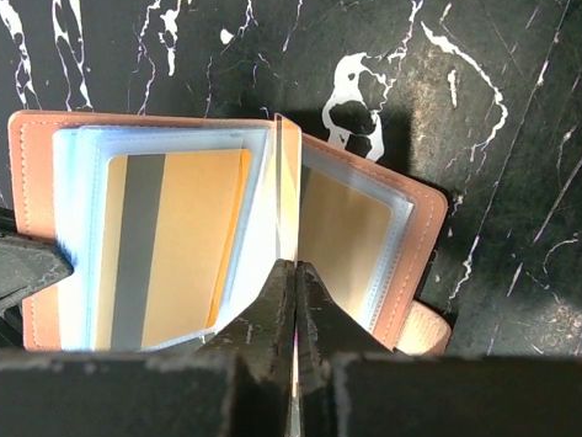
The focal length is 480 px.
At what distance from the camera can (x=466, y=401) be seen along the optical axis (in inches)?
1.27

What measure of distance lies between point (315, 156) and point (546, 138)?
0.242ft

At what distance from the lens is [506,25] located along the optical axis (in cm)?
13.1

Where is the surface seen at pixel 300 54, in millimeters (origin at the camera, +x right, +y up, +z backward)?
(3, 58, -170)

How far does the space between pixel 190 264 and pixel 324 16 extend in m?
0.102

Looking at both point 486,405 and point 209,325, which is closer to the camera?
point 486,405

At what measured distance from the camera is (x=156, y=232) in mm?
171

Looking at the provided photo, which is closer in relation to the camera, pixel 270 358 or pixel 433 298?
pixel 270 358

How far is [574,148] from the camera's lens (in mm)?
129

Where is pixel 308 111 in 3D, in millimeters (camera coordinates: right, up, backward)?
(6, 39, -174)

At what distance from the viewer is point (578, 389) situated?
0.033 metres

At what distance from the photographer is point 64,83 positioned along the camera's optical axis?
253 mm

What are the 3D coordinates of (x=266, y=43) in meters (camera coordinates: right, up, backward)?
(-0.009, 0.064, -0.177)

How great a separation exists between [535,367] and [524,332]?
133 millimetres

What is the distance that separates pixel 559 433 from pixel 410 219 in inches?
5.09

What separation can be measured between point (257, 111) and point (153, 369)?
6.36 inches

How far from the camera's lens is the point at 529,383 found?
3.3 centimetres

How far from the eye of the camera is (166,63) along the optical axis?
208 millimetres

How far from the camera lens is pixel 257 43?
0.587ft

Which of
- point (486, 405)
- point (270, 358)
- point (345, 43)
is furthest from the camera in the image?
point (345, 43)

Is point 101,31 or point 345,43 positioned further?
point 101,31

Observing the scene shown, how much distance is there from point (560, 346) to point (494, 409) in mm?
136

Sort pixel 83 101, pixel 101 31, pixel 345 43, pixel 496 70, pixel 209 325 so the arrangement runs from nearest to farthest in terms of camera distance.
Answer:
pixel 496 70, pixel 345 43, pixel 209 325, pixel 101 31, pixel 83 101
